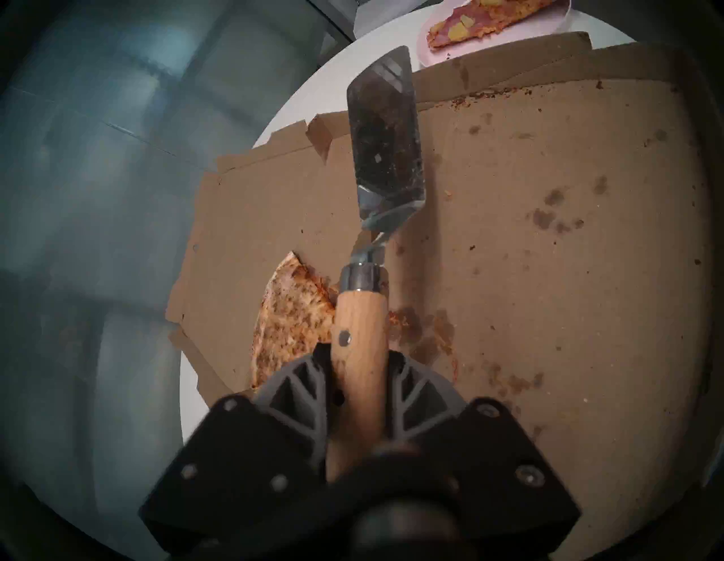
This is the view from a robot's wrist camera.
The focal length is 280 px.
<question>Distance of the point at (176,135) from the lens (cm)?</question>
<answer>73.8</answer>
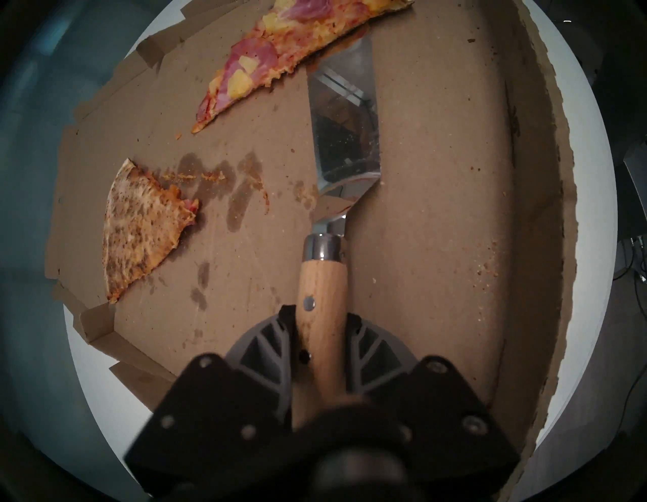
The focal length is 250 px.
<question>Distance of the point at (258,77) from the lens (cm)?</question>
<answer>18.1</answer>
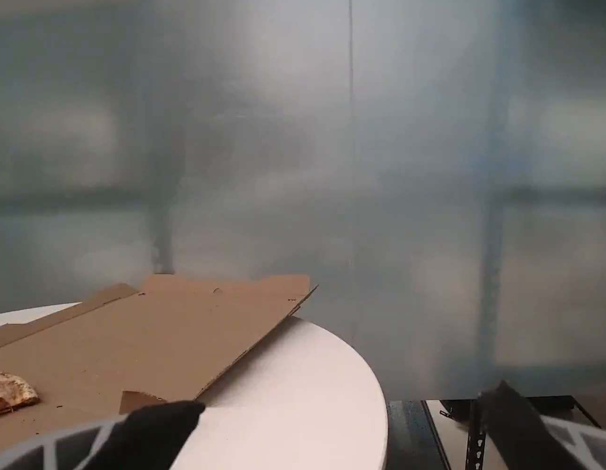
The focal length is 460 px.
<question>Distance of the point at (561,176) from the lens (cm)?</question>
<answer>93.6</answer>
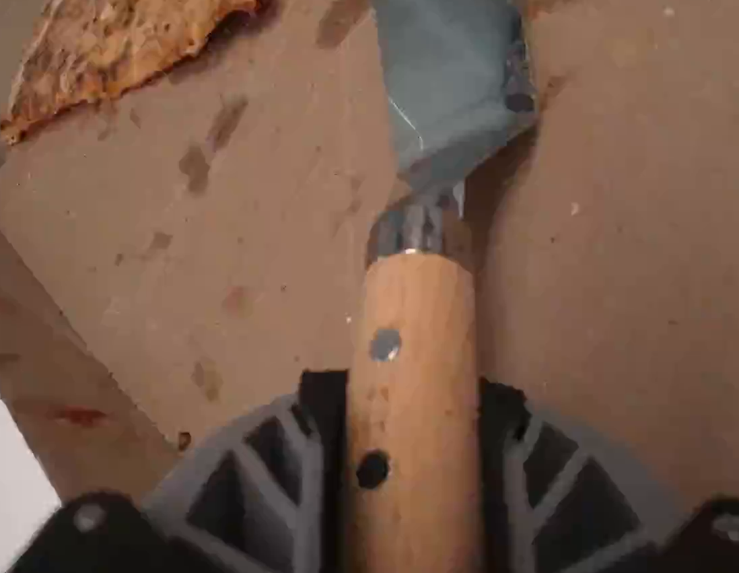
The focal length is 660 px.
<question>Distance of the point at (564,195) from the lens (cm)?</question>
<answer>15.4</answer>
